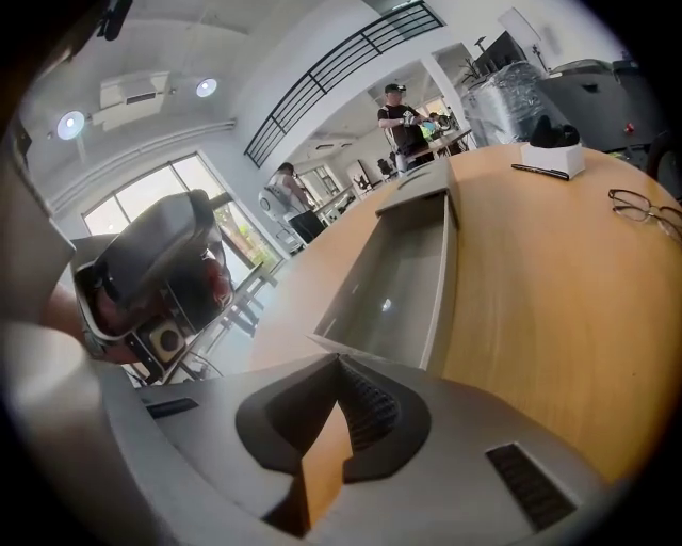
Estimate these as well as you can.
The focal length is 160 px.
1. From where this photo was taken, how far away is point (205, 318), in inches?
It's about 4.8 in away.
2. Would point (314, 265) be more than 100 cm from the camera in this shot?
no
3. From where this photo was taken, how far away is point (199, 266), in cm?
About 10.8 cm from the camera.
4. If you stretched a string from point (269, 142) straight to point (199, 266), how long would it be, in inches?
Around 242.9 in.
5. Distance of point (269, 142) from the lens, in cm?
Roughly 411.6 cm from the viewpoint.
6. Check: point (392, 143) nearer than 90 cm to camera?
no
